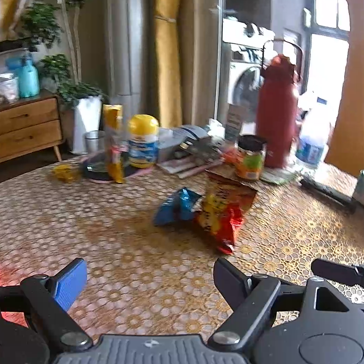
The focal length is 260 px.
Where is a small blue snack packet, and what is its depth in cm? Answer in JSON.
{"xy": [176, 206], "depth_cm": 38.9}
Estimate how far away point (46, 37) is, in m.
1.276
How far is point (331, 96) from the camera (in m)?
2.001
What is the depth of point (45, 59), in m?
1.394
